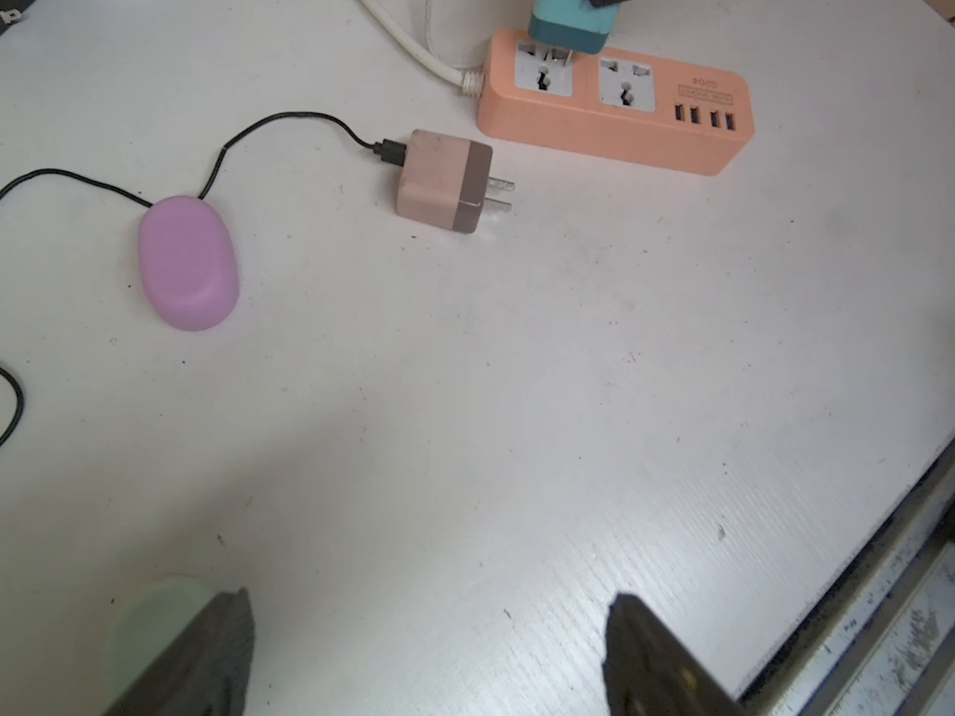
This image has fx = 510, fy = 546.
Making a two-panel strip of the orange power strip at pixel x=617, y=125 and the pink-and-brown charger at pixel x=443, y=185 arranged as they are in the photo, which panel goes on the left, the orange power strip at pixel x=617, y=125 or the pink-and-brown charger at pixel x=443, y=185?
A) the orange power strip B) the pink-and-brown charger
B)
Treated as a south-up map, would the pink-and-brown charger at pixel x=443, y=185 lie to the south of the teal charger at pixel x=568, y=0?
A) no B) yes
A)
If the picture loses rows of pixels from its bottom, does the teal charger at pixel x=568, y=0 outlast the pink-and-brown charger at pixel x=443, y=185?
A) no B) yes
B)
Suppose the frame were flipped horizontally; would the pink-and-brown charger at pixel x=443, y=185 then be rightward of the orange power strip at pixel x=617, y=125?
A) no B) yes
B)
